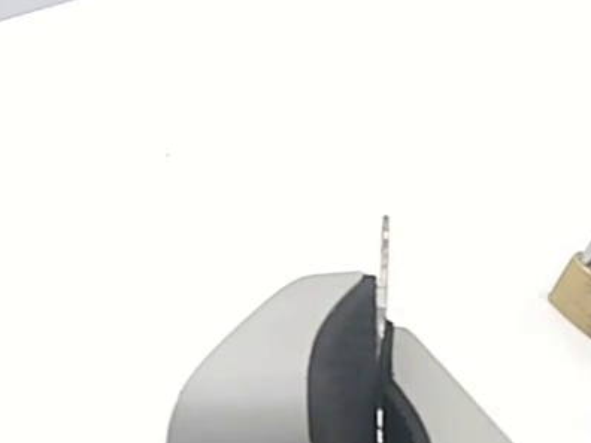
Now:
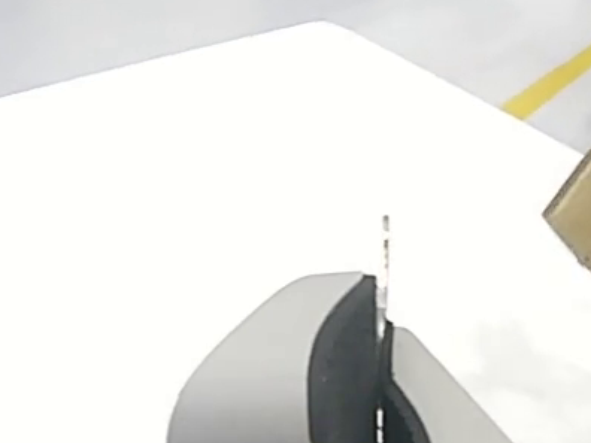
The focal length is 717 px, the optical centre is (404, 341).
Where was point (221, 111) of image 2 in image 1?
out of view
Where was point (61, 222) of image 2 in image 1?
[249, 81]
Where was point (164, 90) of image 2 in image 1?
out of view
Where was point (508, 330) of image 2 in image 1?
out of view
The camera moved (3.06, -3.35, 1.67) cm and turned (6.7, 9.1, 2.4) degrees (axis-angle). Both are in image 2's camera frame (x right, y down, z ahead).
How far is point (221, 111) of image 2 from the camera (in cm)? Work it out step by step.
Same point in image 1: out of view, so can't triangulate
Estimated depth ≈ 56.6 cm
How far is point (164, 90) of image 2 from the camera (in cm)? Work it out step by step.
Same point in image 1: out of view, so can't triangulate
Estimated depth ≈ 56.0 cm
